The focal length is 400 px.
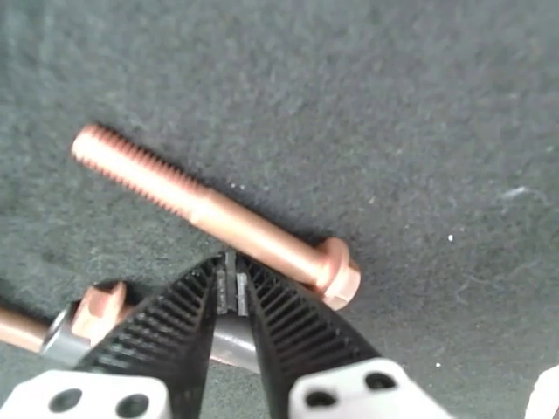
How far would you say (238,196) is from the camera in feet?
0.418

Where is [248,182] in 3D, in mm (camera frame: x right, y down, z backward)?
(-7, -7, -124)

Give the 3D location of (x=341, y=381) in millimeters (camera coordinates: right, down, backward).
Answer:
(13, 33, -74)

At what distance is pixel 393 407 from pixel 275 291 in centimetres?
4.6

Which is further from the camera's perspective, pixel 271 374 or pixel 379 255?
pixel 379 255

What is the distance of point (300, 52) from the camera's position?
0.101m

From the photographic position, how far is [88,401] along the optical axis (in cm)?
6.7

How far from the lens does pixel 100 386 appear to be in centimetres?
7.0

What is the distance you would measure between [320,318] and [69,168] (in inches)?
3.43

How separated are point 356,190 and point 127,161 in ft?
0.228

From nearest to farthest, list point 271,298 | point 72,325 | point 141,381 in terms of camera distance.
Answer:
1. point 141,381
2. point 271,298
3. point 72,325

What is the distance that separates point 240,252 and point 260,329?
0.036 metres

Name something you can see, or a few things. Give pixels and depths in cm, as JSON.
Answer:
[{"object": "copper bolt", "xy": [210, 214], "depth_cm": 11.8}]

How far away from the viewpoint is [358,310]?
160 mm

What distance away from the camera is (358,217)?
132 mm

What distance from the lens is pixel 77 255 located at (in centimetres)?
14.2

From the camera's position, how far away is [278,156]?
11.9cm
